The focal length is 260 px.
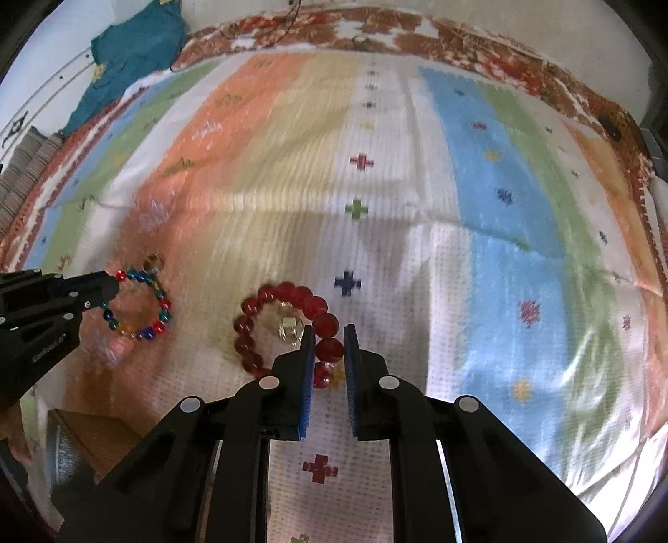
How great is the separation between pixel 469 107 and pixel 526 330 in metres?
0.308

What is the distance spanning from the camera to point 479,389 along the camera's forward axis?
0.131 metres

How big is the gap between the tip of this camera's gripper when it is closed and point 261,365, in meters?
0.048

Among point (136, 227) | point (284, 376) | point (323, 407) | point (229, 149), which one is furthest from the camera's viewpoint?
point (229, 149)

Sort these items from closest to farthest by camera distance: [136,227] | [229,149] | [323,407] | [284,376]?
[284,376] < [323,407] < [136,227] < [229,149]

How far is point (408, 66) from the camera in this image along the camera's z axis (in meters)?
0.329

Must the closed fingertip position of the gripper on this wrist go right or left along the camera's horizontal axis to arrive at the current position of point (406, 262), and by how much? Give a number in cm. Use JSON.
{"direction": "right", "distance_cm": 4.7}

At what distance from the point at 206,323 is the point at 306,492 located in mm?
125

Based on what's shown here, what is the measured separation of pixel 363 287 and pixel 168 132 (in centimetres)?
32.2

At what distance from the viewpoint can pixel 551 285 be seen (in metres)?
0.157

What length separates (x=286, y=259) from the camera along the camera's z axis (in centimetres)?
17.0

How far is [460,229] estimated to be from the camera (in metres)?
0.171

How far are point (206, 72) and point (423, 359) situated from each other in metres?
0.565

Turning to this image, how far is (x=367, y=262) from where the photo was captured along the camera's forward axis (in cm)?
16.6

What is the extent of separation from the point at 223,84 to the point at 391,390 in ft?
1.471

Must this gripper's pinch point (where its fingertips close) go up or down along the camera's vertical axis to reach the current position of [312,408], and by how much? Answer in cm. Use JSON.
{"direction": "down", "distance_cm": 4.0}

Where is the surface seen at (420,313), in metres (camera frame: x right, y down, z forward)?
(0.053, 0.024, 0.151)

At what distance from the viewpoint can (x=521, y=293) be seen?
6.09 inches

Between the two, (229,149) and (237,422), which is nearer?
(237,422)

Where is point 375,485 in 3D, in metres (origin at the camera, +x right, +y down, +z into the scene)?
(0.023, 0.118, 0.105)

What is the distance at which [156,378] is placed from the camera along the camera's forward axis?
0.137m

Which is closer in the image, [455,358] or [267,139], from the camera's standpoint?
[455,358]

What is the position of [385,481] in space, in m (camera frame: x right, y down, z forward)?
(0.029, 0.115, 0.106)

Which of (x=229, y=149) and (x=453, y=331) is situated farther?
(x=229, y=149)

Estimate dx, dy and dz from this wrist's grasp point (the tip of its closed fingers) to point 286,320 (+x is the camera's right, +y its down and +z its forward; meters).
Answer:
(-0.029, -0.008, 0.022)

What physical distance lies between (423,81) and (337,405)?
43.1cm

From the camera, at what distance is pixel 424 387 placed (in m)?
0.132
